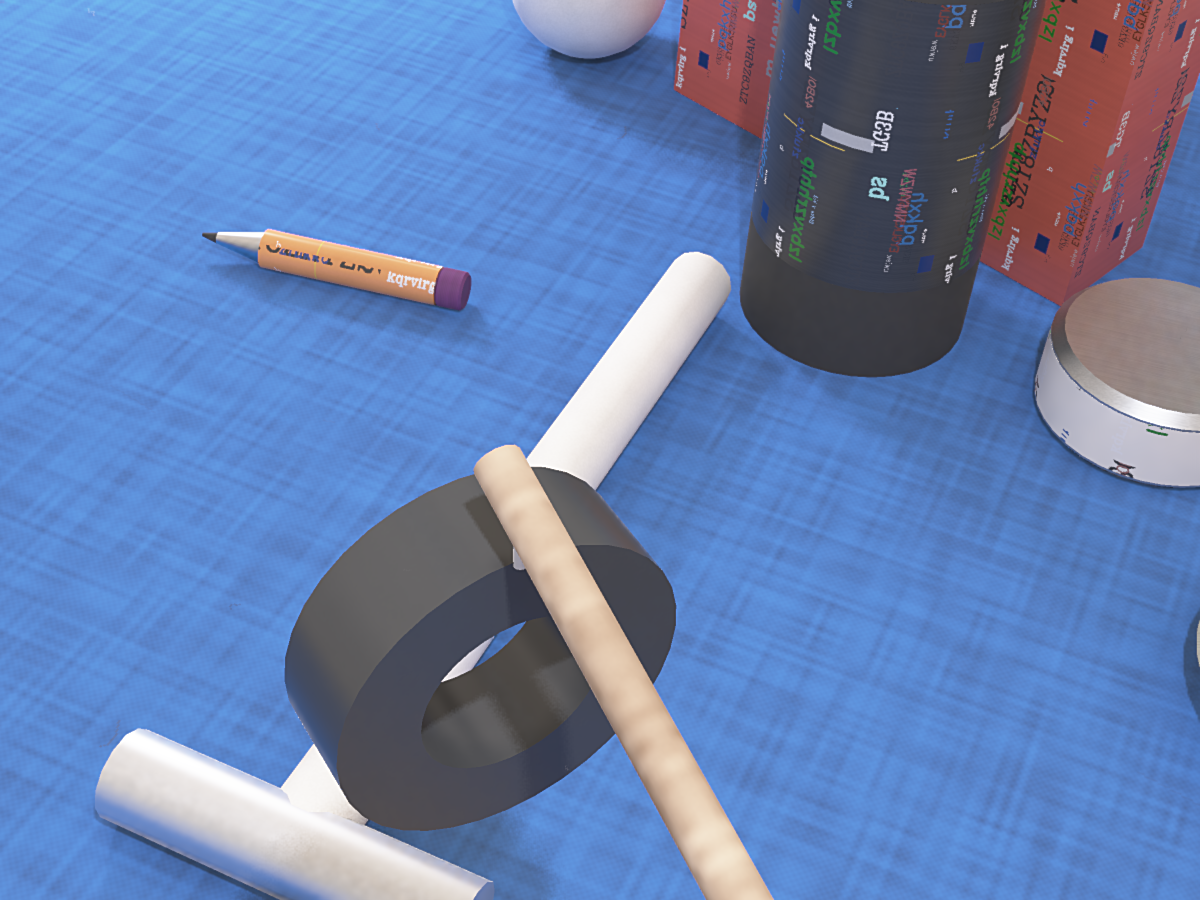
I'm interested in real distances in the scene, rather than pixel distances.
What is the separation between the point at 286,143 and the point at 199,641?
0.279m

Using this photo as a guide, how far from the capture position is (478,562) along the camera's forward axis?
26.0cm

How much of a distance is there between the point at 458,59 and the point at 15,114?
196 mm

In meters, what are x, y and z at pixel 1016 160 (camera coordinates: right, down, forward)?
(0.161, -0.112, 0.700)

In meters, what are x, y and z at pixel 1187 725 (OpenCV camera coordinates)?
(0.183, 0.086, 0.564)

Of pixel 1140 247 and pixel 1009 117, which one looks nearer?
pixel 1009 117

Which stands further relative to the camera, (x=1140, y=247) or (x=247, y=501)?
(x=1140, y=247)

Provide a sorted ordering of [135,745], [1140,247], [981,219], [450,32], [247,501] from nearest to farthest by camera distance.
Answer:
[135,745] < [247,501] < [981,219] < [1140,247] < [450,32]

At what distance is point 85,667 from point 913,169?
0.316 meters

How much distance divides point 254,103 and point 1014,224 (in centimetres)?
32.9

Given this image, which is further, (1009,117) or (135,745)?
(1009,117)

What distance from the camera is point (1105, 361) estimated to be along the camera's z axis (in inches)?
25.14

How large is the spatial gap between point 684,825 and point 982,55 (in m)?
0.417

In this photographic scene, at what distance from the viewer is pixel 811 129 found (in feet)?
2.039

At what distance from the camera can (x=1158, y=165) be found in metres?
0.715

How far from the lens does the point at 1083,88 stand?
2.176 feet

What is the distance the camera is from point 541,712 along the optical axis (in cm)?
29.6

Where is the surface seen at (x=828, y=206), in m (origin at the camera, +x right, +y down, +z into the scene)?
(0.080, -0.085, 0.634)

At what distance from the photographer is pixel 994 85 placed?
1.976ft

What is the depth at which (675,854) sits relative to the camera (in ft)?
1.695

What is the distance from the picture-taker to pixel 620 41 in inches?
31.79

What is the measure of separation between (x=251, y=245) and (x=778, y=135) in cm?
20.7

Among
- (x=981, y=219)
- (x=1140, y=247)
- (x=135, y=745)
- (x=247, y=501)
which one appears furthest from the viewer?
(x=1140, y=247)
